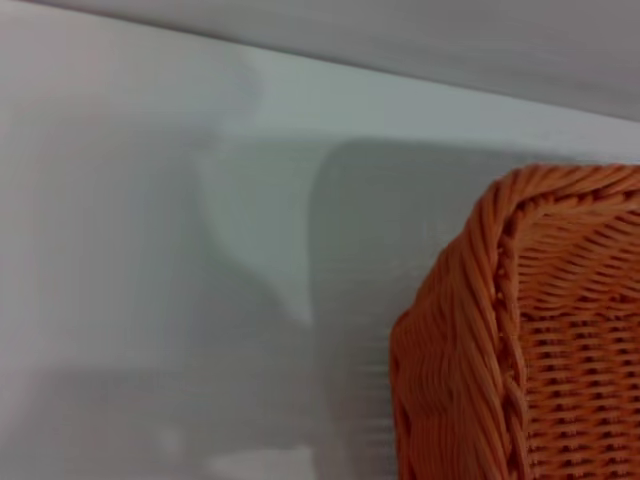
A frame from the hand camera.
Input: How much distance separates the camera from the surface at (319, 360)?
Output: 0.247m
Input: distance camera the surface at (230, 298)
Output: 0.238m
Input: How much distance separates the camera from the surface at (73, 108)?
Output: 0.229m
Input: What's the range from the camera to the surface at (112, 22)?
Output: 0.240m
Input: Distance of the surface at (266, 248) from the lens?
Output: 0.247m
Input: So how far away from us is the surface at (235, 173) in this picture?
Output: 0.249m
